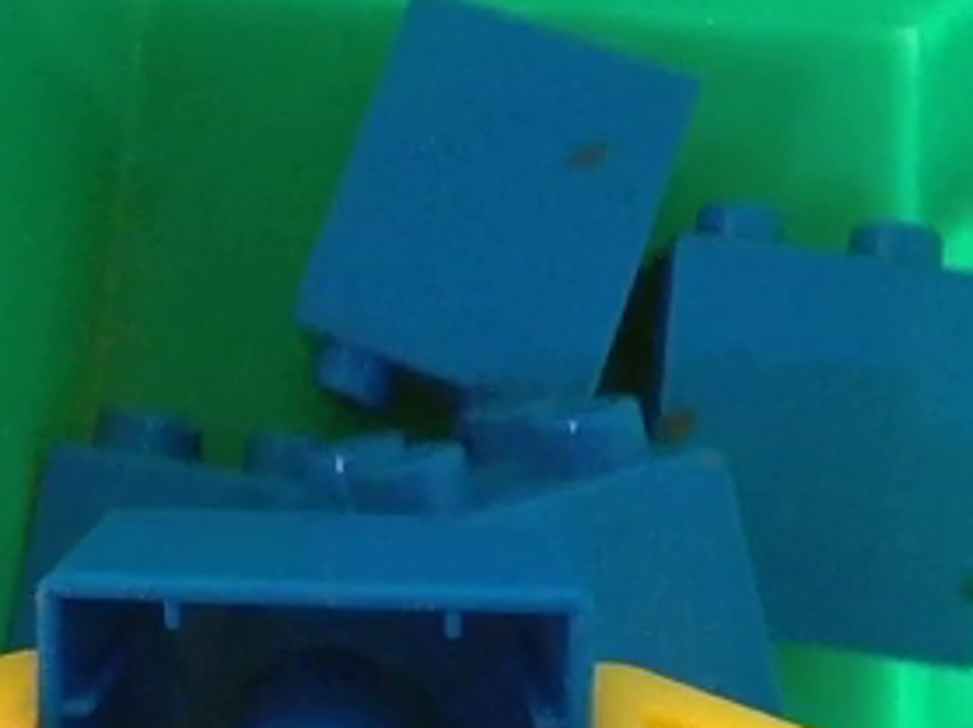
[request] If the camera image were flipped horizontally, on which side of the blue brick at (320, 726) would the small blue lego at (484, 243) appear, right or left?
[reply] left
[request] If the column index for the small blue lego at (484, 243) were accidentally copied from the blue brick at (320, 726), would it be too small or too large, with columns numbered left to right?
[reply] too small
[request] Scanning this photo from top to bottom, which do you reach first, the small blue lego at (484, 243) or the blue brick at (320, 726)?
[reply] the small blue lego
